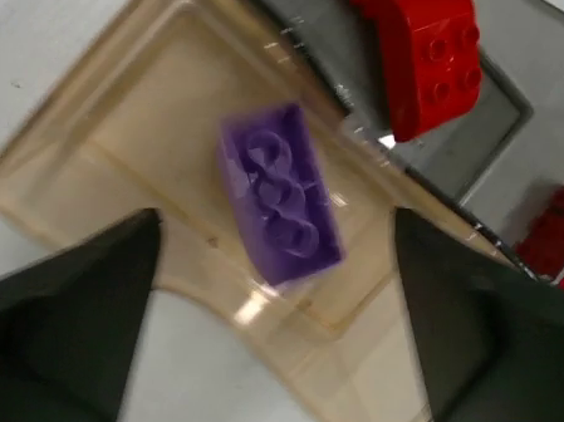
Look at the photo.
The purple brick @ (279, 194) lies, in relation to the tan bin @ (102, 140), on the right side of it in the image.
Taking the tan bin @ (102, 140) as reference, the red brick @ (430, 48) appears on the right side in the photo.
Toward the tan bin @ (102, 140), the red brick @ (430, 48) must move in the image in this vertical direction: down.
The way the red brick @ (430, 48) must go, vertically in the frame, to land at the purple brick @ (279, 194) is down.
